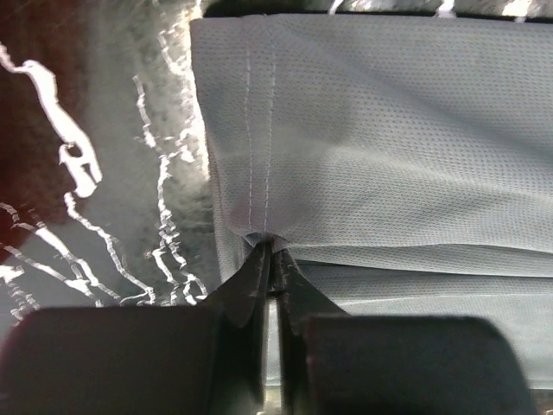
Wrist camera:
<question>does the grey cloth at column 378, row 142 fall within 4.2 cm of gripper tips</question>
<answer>nope</answer>
